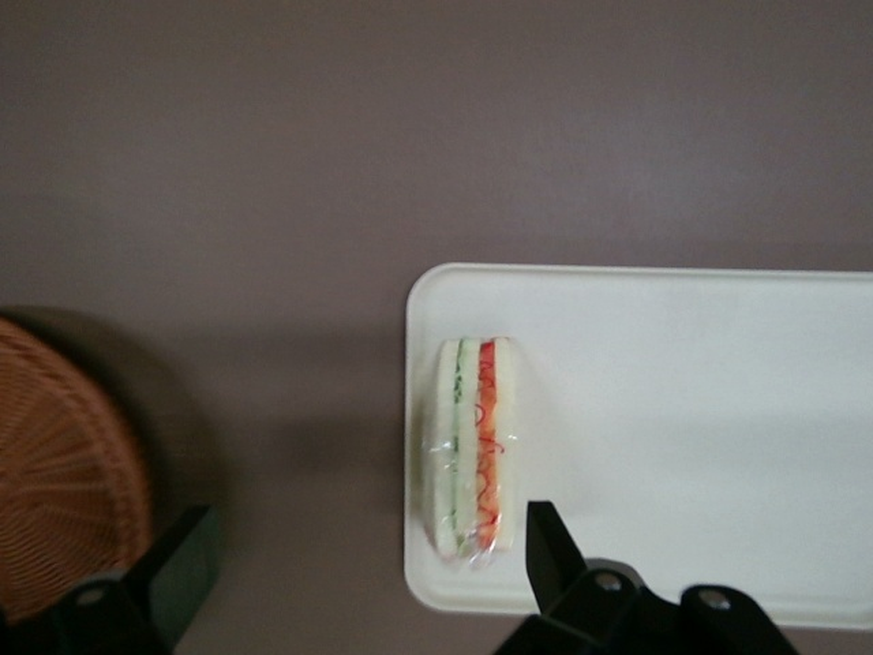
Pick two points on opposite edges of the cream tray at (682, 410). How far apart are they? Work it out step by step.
Real size: about 22.6 cm
Edge pixels: (636, 569), (643, 269)
Size in the image = sqrt((643 - 636)^2 + (569 - 269)^2) = 300 px
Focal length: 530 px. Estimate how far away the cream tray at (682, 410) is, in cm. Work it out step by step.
Distance = focal length * real size / size in the image = 530 * 22.6 / 300 = 39.9 cm
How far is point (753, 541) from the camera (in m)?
0.39
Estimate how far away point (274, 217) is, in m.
0.38
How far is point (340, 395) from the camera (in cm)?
39.4
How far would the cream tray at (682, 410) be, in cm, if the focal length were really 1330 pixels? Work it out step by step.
Distance = focal length * real size / size in the image = 1330 * 22.6 / 300 = 100.2 cm
